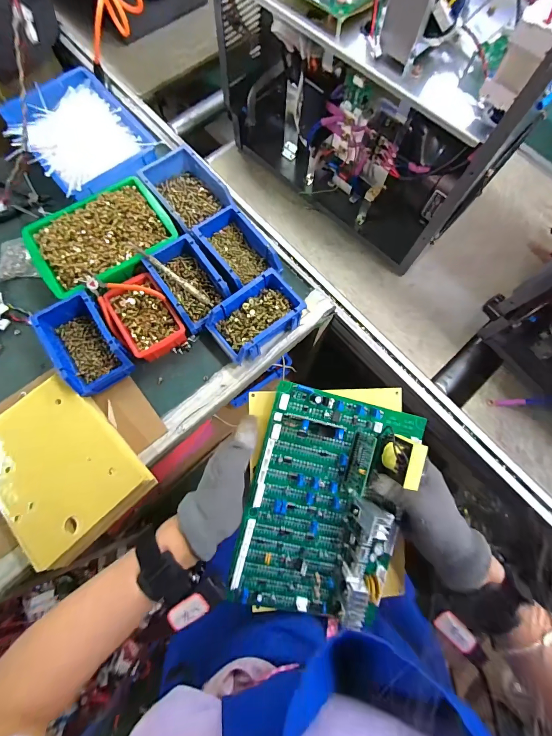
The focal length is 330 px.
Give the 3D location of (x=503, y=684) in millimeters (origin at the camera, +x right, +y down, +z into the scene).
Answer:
(222, 309, 318)

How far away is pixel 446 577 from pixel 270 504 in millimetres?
188

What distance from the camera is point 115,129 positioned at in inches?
27.18

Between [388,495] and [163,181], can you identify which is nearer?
[388,495]

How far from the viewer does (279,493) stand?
13.83 inches

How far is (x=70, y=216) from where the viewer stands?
0.613 metres

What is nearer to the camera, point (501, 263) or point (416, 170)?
point (416, 170)

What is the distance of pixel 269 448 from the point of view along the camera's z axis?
345 millimetres

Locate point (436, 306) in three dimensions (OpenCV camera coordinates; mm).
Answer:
(338, -129, 684)

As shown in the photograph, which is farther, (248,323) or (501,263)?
(501,263)

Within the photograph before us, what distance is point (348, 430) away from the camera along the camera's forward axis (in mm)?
363

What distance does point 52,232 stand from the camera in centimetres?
60.1

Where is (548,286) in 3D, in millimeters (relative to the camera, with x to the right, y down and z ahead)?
(420, -125, 502)

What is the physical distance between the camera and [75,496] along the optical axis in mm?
503

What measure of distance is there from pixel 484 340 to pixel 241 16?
31.59 inches

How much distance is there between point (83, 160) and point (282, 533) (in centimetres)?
80.5

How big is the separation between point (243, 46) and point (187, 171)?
27.4 centimetres

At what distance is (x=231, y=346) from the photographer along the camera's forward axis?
1.947 feet

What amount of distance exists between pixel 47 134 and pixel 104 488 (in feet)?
2.429

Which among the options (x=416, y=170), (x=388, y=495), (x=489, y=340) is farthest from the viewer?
(x=489, y=340)

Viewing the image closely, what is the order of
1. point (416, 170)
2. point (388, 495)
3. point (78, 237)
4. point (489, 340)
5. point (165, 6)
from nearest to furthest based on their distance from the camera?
point (388, 495) → point (416, 170) → point (78, 237) → point (489, 340) → point (165, 6)

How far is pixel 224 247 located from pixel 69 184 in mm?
317

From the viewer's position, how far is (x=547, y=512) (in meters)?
0.587
